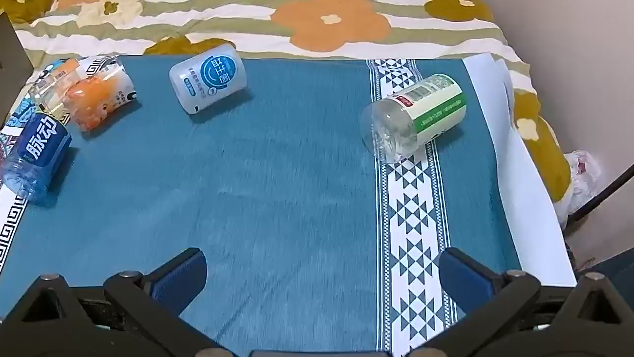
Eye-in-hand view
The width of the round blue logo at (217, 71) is four centimetres.
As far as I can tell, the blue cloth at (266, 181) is thirty-six centimetres from the camera.
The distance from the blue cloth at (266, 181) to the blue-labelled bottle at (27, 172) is twenty-six centimetres.
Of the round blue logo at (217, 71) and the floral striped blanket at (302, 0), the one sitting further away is the floral striped blanket.
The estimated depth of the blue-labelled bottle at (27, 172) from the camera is twenty-nine centimetres.
